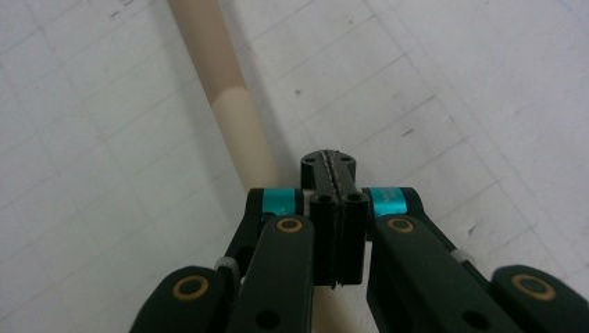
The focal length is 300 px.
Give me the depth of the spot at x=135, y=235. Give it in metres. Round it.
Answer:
0.12 metres.
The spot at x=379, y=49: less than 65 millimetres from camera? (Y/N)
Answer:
N
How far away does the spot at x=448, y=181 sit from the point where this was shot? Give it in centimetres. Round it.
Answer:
11 centimetres.
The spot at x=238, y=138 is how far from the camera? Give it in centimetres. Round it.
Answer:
About 10 centimetres.
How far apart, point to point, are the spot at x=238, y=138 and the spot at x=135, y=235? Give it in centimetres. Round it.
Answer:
About 6 centimetres apart.
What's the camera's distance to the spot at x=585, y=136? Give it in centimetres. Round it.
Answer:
The camera is 11 centimetres from the spot at x=585, y=136.
